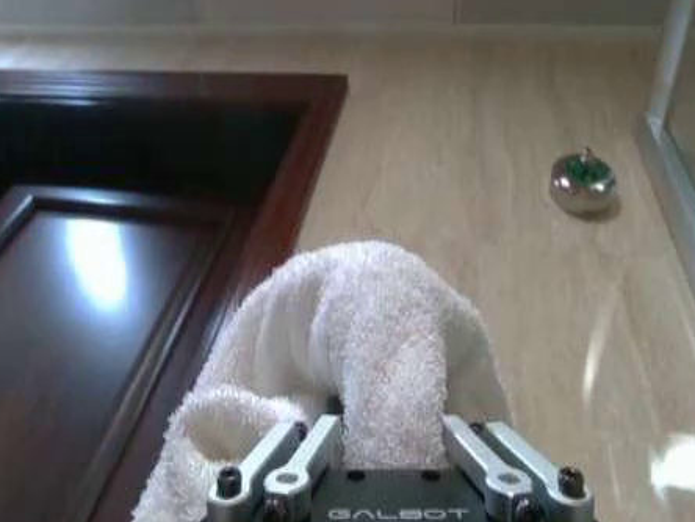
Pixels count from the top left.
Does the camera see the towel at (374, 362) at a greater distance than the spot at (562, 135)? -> no
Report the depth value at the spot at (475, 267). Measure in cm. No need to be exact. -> 66 cm
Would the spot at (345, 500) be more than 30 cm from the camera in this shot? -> no
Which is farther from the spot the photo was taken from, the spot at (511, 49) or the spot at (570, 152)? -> the spot at (511, 49)
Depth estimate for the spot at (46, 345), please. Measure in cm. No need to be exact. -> 77 cm
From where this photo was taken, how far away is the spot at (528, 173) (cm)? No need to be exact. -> 77 cm
